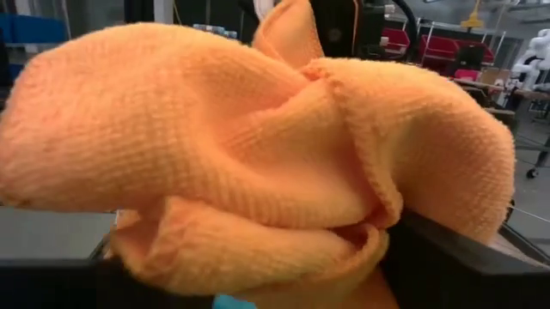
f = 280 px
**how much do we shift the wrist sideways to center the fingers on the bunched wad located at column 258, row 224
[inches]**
Approximately 0.6 in to the left.

